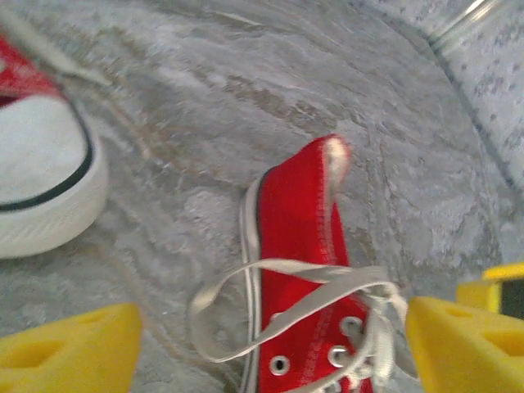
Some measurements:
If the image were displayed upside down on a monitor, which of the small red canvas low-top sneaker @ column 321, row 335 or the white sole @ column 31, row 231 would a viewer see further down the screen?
the white sole

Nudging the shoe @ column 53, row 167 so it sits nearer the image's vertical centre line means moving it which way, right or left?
right

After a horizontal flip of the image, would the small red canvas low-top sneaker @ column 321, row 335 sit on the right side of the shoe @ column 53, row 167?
no

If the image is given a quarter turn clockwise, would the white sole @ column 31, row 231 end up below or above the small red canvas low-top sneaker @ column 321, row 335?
above

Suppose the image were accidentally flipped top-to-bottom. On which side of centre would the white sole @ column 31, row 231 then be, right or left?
left

